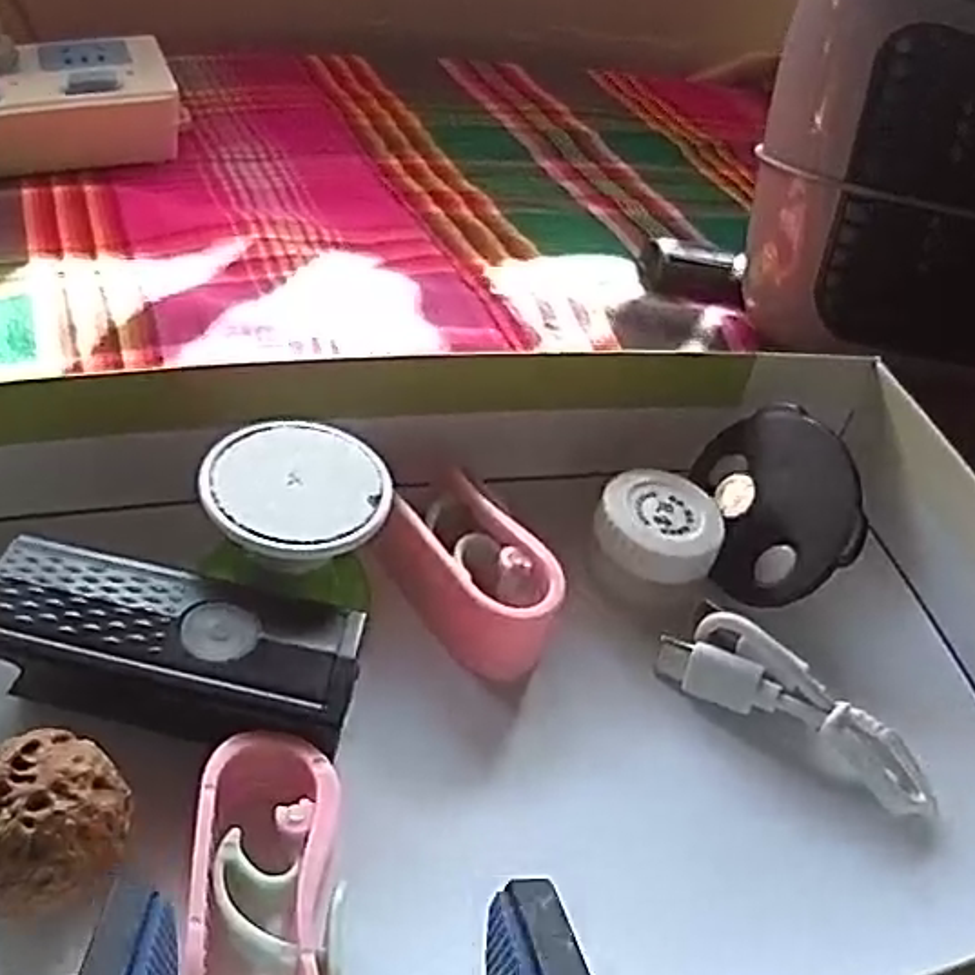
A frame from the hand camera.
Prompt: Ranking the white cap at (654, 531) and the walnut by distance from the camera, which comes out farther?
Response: The white cap.

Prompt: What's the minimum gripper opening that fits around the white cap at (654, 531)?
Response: Probably around 0.026 metres.

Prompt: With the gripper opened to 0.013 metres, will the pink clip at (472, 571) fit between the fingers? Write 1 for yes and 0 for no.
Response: 0

